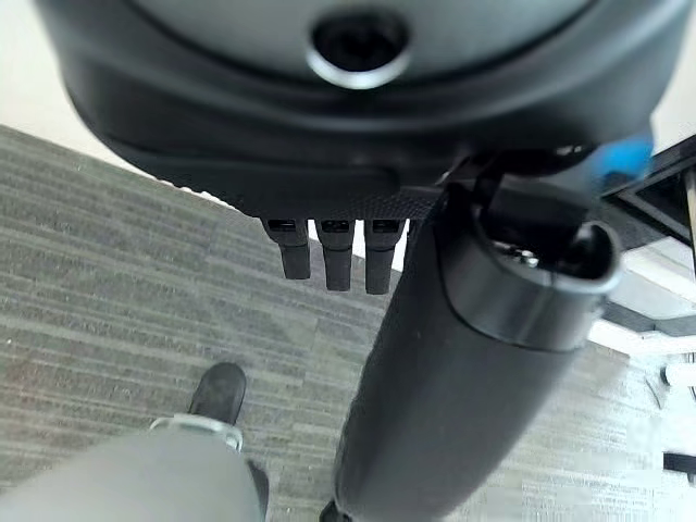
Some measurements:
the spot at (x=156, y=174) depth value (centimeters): 6.6
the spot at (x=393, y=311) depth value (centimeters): 7.2
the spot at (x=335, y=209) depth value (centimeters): 8.1
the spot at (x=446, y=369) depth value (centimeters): 6.2
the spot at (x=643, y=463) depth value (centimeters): 87.6
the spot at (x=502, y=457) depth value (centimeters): 7.4
